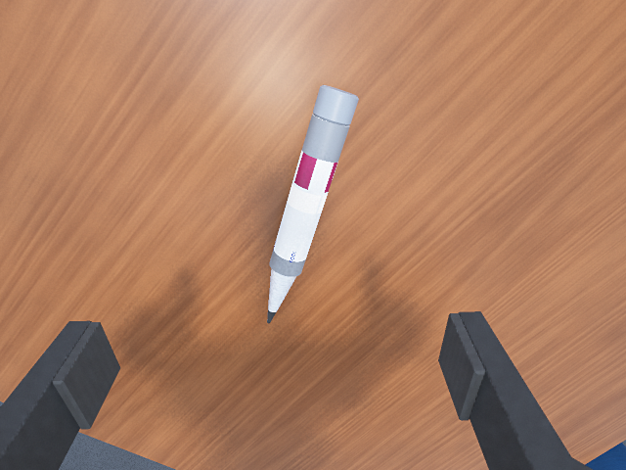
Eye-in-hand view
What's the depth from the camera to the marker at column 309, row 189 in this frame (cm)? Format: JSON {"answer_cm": 16.9}
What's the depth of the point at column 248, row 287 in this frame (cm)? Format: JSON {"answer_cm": 20.9}
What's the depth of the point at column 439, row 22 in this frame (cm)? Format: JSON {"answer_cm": 16.0}
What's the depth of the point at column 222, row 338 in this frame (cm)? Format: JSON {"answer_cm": 22.3}
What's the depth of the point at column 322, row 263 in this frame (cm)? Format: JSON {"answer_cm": 20.7}
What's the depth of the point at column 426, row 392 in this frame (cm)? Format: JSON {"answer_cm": 26.2}
